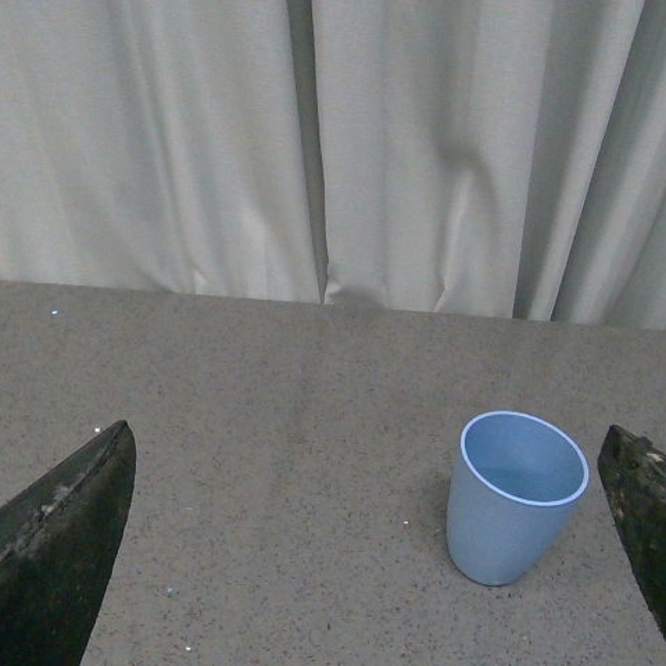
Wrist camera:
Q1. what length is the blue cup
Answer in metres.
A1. 0.12

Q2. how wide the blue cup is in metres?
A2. 0.07

